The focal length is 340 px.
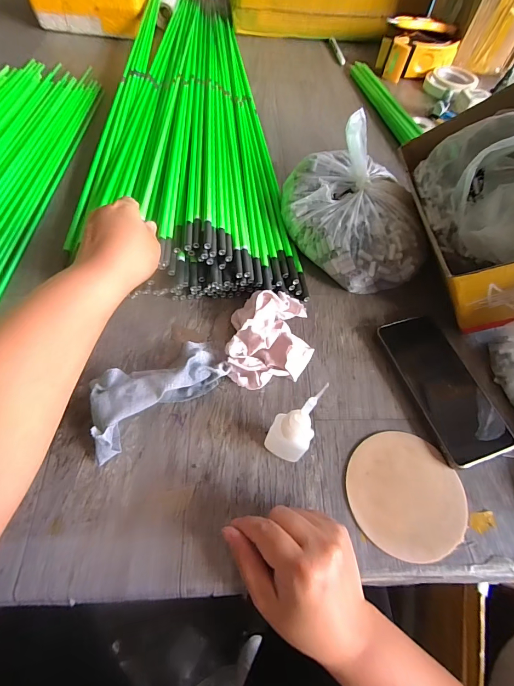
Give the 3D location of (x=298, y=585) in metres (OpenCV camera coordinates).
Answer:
(0.026, 0.153, 0.213)

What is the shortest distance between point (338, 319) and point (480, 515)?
23.2 cm

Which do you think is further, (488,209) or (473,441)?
(473,441)

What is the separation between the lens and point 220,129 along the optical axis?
51.5cm

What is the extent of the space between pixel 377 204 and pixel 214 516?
1.247 feet

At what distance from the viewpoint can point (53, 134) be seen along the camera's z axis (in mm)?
539

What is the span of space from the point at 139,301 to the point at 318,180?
0.882ft

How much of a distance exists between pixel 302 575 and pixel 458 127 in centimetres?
46.8

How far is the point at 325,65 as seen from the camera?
73.5cm

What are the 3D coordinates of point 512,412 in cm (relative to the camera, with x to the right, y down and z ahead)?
(26.4, 7.2, 34.8)

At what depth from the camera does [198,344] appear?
0.358 metres

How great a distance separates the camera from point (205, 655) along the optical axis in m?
0.799

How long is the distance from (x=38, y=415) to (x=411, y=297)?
40.0 centimetres

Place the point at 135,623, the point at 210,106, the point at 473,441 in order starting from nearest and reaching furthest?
the point at 473,441 → the point at 210,106 → the point at 135,623

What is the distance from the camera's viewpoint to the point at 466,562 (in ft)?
0.918

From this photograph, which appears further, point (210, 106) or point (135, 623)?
point (135, 623)

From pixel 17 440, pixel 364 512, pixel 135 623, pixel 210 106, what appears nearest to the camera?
pixel 17 440

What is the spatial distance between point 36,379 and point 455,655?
76.8cm

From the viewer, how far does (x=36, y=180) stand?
0.482 meters

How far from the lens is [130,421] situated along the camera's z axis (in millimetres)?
324

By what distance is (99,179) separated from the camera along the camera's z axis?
17.91 inches

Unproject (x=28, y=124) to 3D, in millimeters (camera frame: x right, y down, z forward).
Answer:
(-368, -351, 543)
